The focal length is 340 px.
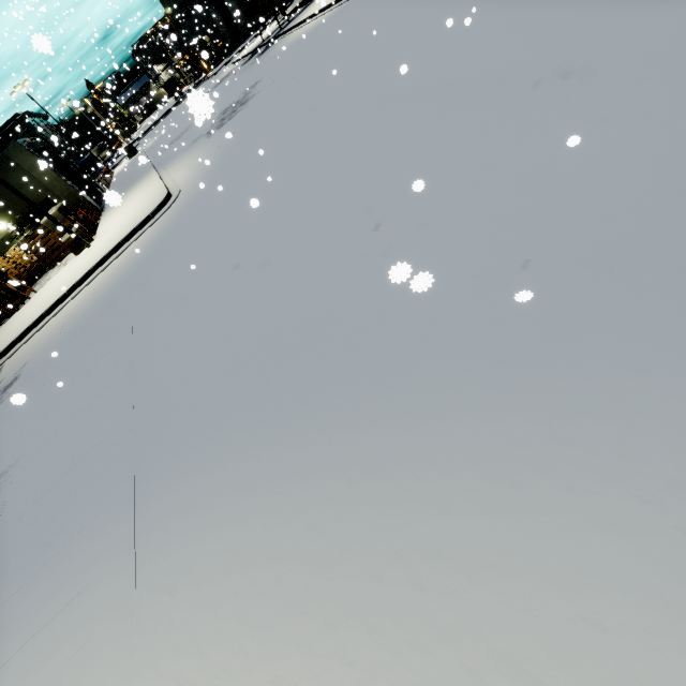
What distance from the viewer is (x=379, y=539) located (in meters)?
2.39

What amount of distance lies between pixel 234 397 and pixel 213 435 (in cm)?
49

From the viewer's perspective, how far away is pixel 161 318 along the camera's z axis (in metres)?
6.92

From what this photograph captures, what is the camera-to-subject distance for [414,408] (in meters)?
2.82

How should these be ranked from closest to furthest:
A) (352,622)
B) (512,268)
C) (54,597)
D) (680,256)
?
1. (352,622)
2. (680,256)
3. (512,268)
4. (54,597)

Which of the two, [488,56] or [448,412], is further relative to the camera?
[488,56]

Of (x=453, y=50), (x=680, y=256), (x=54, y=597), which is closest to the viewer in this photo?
(x=680, y=256)

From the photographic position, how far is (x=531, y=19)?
19.2 feet

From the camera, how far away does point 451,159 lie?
4.66m

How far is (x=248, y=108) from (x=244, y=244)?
13.9m

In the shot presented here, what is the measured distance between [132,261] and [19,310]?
10.1m

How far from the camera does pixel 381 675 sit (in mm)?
1977

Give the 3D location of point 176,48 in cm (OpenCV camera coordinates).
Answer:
(-3739, -6600, 7694)

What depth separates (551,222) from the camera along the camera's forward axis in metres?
3.17

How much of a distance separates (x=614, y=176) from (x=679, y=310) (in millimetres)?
1581

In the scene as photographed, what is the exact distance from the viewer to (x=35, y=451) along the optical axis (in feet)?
21.1

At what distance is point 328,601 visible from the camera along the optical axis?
2.34 meters

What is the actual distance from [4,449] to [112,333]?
10.5 ft

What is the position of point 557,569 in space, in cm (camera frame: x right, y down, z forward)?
(115, 121, 184)

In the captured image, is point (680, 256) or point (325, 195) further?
point (325, 195)

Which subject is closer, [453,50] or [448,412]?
[448,412]

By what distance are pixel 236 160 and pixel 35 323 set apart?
31.7 feet

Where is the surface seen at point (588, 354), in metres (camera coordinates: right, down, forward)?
(1.69, 0.08, 2.36)
